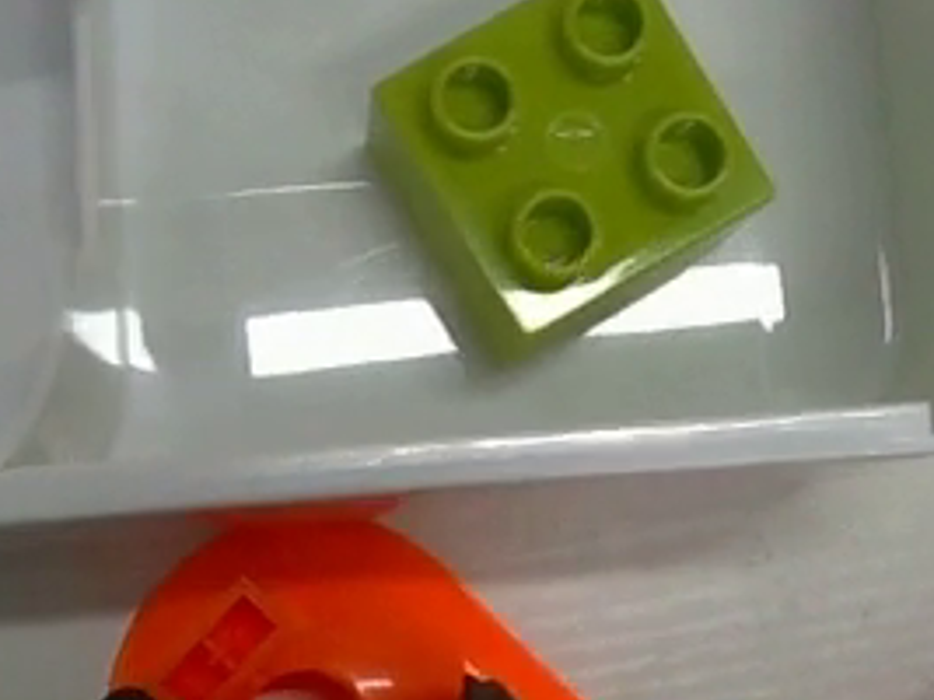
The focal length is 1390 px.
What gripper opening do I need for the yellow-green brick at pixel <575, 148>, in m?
Somewhere near 0.036 m.
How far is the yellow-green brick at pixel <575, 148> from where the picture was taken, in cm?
14.4 cm or so.
